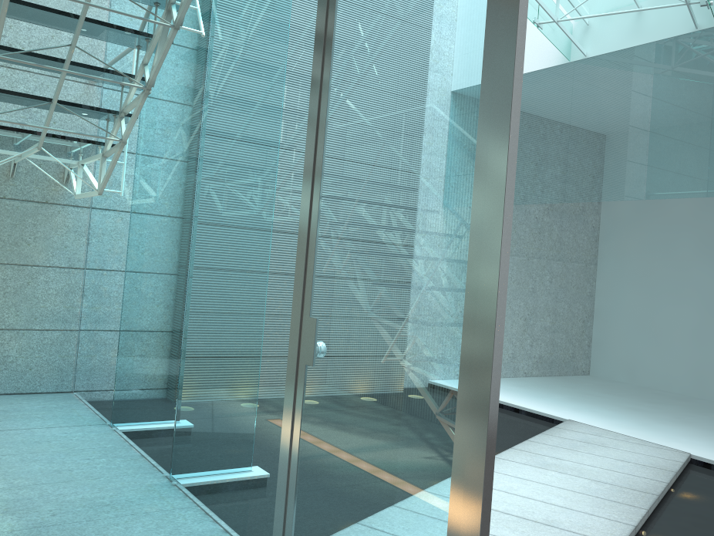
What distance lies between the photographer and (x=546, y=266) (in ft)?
23.2

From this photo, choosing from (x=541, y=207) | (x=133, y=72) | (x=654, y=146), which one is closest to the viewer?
(x=133, y=72)

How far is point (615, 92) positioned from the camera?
4.80 metres

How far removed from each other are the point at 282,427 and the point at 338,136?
0.91 metres

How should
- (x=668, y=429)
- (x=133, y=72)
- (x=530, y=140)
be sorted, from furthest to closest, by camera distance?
(x=530, y=140) > (x=668, y=429) > (x=133, y=72)

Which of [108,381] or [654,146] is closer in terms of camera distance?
[108,381]

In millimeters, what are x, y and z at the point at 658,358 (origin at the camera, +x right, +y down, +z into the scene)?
(3011, 898, 6883)

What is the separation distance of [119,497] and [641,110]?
13.0ft

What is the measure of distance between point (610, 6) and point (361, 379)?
4071 millimetres

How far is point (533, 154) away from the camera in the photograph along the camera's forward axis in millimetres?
5386

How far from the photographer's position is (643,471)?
3.72 m

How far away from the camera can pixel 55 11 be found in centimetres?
285

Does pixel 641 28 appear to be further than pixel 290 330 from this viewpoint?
Yes

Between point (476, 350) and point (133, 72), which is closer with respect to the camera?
point (476, 350)

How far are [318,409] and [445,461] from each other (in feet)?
1.80

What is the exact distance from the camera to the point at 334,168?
2007mm

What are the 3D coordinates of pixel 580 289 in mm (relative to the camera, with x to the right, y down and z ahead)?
(2412, 231, 7394)

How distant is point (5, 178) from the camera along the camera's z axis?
418cm

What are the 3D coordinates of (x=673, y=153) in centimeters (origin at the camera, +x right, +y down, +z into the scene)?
(205, -75, 442)

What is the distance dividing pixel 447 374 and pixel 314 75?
1.07 meters

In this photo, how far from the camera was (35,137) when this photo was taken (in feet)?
11.7

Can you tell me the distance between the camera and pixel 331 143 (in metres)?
2.03

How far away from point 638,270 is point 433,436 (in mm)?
6199
